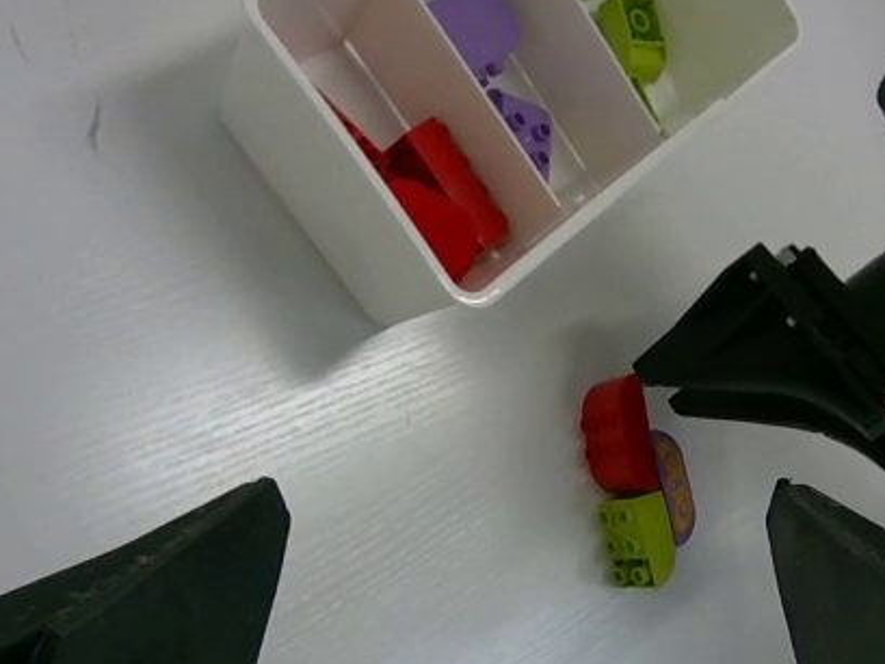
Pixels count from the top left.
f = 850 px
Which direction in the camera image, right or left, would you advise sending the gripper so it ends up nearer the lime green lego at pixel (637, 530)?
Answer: Right.
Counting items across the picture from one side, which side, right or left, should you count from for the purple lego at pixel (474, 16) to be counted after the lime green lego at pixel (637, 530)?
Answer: Right.
